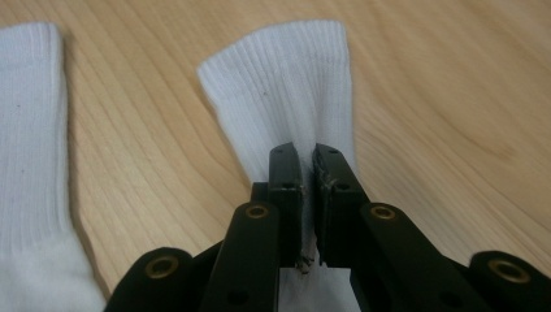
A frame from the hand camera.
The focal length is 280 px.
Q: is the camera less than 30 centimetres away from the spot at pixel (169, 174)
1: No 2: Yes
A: 2
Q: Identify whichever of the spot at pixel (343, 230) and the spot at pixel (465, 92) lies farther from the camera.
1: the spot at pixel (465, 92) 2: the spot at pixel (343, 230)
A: 1
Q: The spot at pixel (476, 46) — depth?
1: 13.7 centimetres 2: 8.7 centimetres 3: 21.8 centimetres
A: 1
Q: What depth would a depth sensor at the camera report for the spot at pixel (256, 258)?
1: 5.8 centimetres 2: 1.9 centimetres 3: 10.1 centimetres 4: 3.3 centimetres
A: 1
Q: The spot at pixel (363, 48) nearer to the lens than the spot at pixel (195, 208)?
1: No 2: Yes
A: 1
